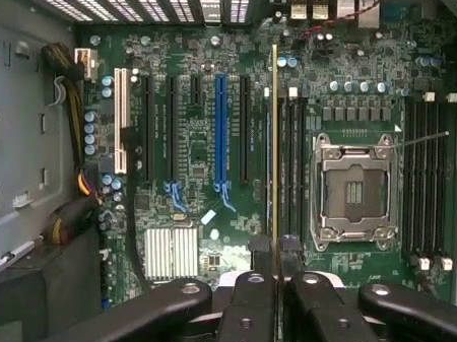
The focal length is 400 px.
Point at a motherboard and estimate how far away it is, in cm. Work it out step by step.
Position in the image: (301, 126)
Endpoints: (86, 155), (453, 150)
Size in the image = √((453 − 86)² + (155 − 150)²) = 367 px
Real size ≈ 31.8 cm
Depth = focal length × real size / size in the image = 400 × 31.8 / 367 = 34.7 cm
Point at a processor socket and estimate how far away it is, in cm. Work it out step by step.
Position in the image: (352, 204)
Endpoints: (352, 145), (354, 240)
Size in the image = √((354 − 352)² + (240 − 145)²) = 95 px
Real size ≈ 8.2 cm
Depth = focal length × real size / size in the image = 400 × 8.2 / 95 = 34.5 cm
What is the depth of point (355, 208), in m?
0.345
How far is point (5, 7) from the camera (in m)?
0.229
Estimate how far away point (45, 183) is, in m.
0.281
